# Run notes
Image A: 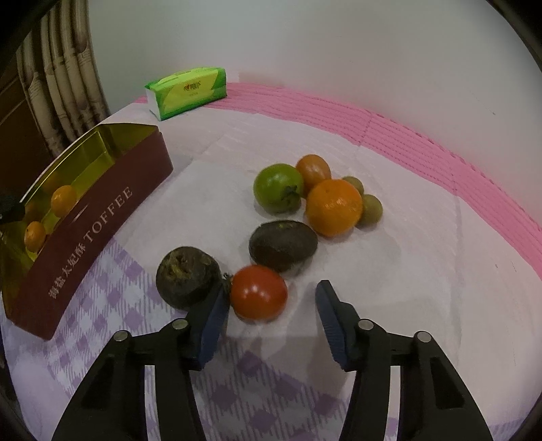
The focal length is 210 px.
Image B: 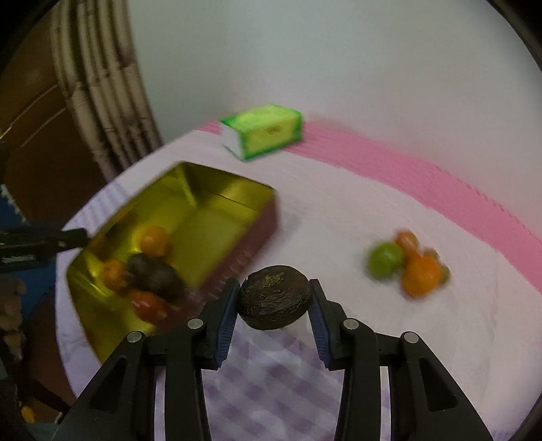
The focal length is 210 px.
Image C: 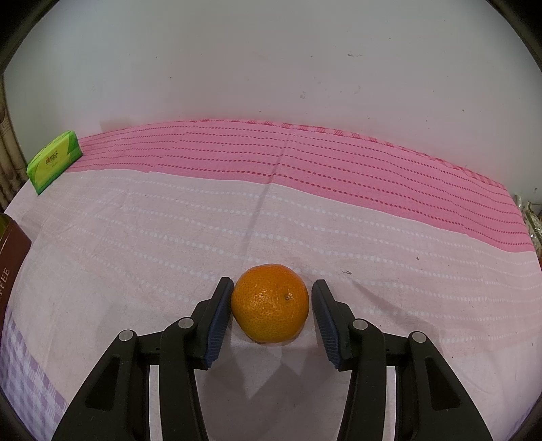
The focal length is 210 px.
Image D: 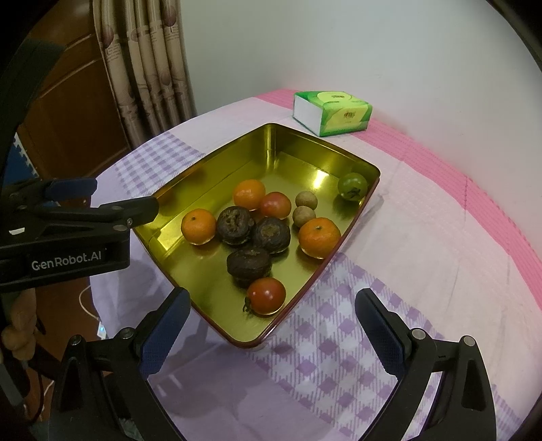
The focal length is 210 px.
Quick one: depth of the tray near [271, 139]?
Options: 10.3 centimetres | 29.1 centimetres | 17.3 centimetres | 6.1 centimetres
29.1 centimetres
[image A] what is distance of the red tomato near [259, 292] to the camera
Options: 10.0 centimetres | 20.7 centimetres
10.0 centimetres
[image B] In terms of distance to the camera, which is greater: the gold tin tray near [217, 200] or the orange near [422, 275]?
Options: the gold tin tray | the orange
the gold tin tray
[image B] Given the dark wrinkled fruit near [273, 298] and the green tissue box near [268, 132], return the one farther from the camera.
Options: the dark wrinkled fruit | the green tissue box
the green tissue box
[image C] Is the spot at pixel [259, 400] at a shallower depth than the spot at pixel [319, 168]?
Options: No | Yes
Yes
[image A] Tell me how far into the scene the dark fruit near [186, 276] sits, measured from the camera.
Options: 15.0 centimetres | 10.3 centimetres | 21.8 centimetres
10.3 centimetres
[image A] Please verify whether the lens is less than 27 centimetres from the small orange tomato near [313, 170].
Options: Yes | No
Yes
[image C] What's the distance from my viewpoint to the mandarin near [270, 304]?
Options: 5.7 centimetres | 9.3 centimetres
9.3 centimetres
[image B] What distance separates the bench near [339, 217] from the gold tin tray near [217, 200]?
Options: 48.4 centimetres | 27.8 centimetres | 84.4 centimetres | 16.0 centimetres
16.0 centimetres
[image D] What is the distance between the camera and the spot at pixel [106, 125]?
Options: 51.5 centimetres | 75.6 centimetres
75.6 centimetres
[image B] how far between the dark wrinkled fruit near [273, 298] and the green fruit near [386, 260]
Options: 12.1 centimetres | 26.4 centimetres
12.1 centimetres
